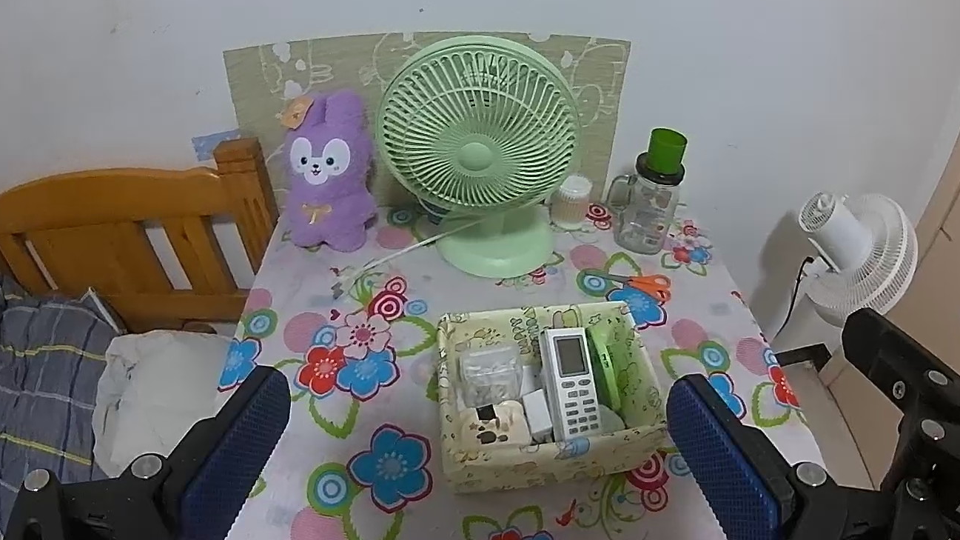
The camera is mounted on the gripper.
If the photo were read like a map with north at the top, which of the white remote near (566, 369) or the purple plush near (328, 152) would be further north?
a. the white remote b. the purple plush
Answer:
b.
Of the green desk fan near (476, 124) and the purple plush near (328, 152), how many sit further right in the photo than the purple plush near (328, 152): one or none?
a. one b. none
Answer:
a.
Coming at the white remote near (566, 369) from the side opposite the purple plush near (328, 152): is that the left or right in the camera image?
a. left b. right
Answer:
b.
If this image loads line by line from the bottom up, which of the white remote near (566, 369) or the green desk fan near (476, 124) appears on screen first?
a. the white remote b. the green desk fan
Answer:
a.
